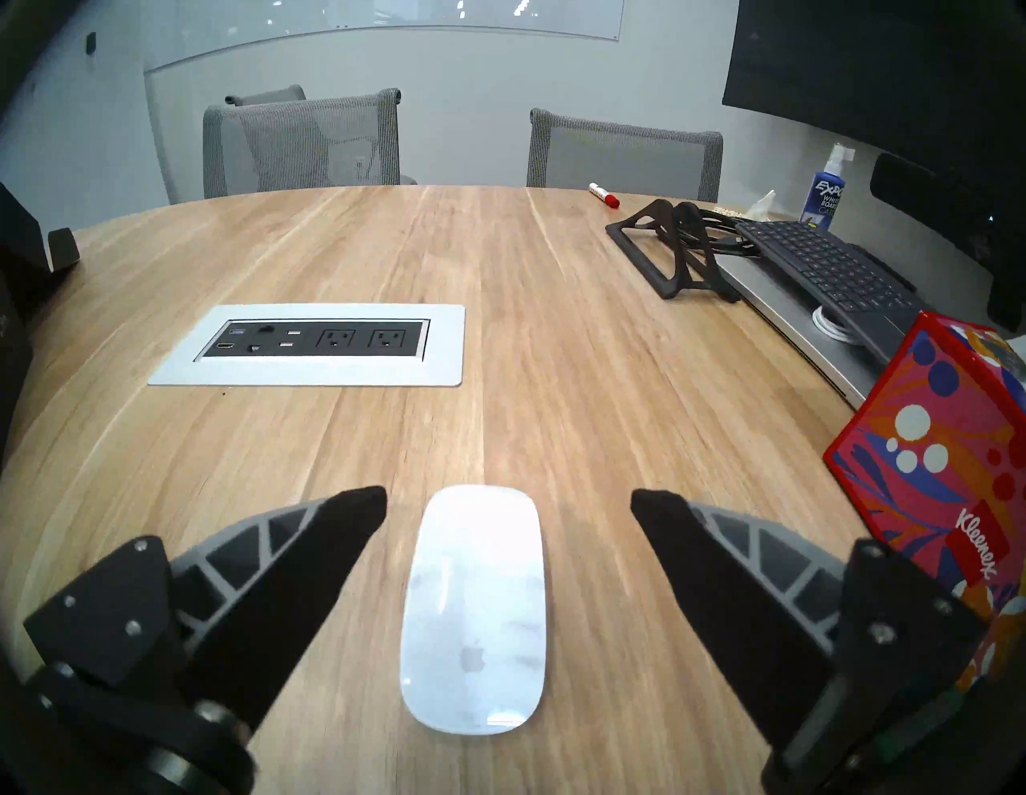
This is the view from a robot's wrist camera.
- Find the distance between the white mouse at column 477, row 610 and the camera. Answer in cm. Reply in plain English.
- The distance from the camera to the white mouse at column 477, row 610 is 14.9 cm.
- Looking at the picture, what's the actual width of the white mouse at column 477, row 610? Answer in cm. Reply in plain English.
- The width across the white mouse at column 477, row 610 works out to 5.7 cm.
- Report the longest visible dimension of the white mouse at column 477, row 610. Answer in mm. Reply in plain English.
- Measured end to end, the white mouse at column 477, row 610 is approximately 109 mm.
